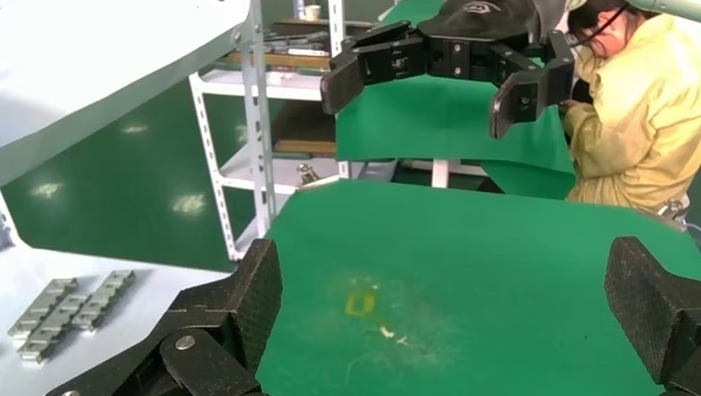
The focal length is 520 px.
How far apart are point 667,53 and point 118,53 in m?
1.40

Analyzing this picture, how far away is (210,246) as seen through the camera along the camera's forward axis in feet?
7.44

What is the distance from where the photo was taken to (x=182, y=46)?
53.1cm

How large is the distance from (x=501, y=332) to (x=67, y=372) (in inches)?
21.49

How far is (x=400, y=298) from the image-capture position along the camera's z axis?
2.012ft

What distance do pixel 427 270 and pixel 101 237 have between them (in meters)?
2.05

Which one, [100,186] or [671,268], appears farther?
[100,186]

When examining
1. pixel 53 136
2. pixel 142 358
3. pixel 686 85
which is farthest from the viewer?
pixel 686 85

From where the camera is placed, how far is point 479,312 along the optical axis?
0.59 metres

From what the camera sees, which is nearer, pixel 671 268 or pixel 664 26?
pixel 671 268

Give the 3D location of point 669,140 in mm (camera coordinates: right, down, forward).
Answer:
(885, -161, 1349)

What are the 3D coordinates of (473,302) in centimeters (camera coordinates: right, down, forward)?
(14.9, 12.6, 60.4)

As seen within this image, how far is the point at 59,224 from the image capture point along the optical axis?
2.42 meters

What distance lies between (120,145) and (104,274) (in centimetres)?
247.2

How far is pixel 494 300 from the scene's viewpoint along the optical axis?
60.6 cm

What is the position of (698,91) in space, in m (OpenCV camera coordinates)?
(0.950, -0.293, 1.324)

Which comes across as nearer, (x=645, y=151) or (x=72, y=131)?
(x=72, y=131)

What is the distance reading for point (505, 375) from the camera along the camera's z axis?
509 mm

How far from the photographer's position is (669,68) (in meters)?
1.33

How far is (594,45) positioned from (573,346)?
1.29 metres

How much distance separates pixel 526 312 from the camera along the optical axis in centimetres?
58.5

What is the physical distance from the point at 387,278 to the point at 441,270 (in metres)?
0.07

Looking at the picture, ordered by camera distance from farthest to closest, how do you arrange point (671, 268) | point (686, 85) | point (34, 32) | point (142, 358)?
1. point (686, 85)
2. point (671, 268)
3. point (34, 32)
4. point (142, 358)
